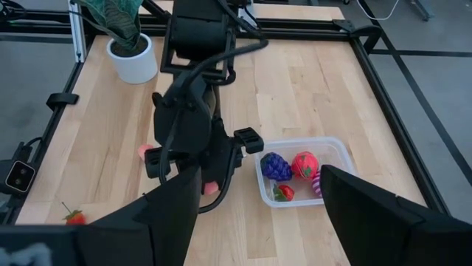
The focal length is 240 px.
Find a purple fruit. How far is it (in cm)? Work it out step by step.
Pixel: (274, 165)
Endpoints: (261, 166), (290, 166)
Size in pixels = 290 - 261 = 29 px
True size ~ 5.2 cm
Distance = focal length * true size / size in pixels = 240 * 5.2 / 29 = 43.0 cm
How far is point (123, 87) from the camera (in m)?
0.550
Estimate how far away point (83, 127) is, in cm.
48.5
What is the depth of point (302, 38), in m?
0.693
